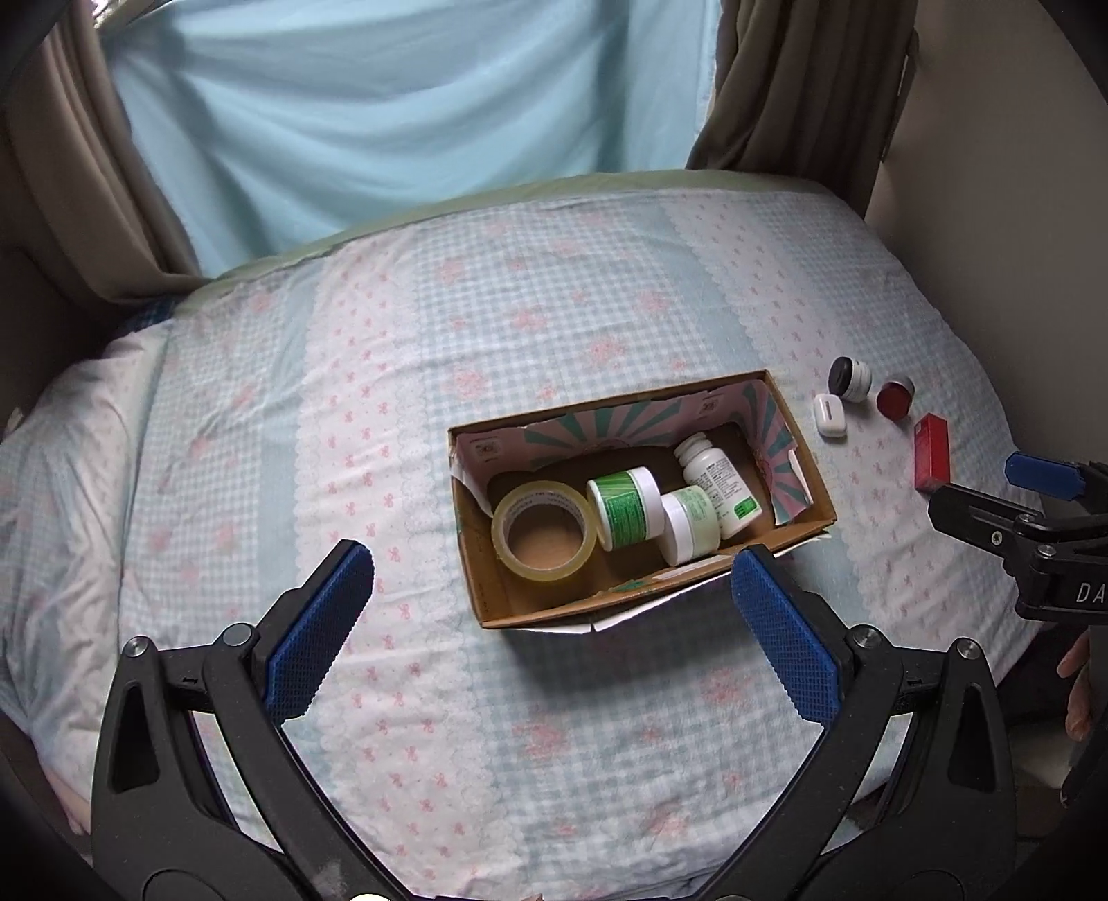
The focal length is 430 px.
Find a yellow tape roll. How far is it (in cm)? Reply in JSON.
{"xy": [528, 495], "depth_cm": 39.4}
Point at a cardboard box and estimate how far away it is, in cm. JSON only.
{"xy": [579, 442], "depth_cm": 41.7}
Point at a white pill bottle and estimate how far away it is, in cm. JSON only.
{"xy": [706, 464], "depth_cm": 39.1}
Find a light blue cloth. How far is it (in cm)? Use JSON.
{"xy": [286, 123], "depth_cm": 59.2}
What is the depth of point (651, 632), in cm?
35.9
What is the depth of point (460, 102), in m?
0.686
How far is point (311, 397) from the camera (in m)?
0.496
